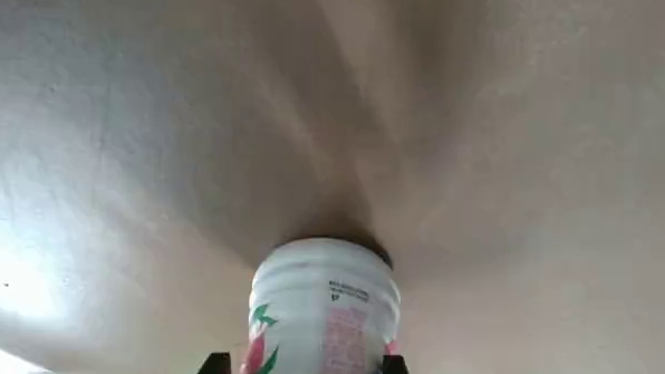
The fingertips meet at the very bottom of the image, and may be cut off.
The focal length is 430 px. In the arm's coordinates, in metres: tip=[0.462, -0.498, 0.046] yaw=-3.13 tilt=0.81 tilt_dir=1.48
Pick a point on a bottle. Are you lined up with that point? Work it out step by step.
Bottle: pixel (319, 365)
Where the gripper would land if lowered vertically: (325, 251)
Error right in the image: about 0.006 m
Error up in the image: about 0.024 m (as if seen from straight overhead; perspective puts the point's pixel below the landing spot)
Image right, in the arm's axes = (cos(yaw), sin(yaw)) = (cos(-3.13), sin(-3.13)) = (-1.000, -0.012)
Image up, in the arm's axes = (-sin(yaw), cos(yaw)) = (0.012, -1.000)
Move = error right * image right + error up * image up = 0.006 * (-1.000, -0.012) + 0.024 * (0.012, -1.000) = (-0.006, -0.024) m
New position = tip + move = (0.462, -0.498) + (-0.006, -0.024) = (0.456, -0.522) m
Distance to move = sqrt((-0.006)^2 + (-0.024)^2) = 0.025 m
Lined up (within 0.02 m)? 0.025 >= 0.02, so no
